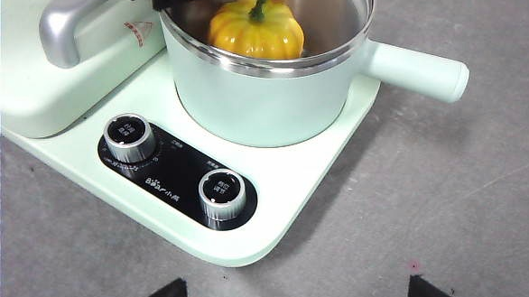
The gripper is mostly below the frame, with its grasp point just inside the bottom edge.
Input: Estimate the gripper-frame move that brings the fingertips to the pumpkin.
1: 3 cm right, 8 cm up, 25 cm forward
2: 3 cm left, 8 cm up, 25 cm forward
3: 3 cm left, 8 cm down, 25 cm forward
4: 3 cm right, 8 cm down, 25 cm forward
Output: 2
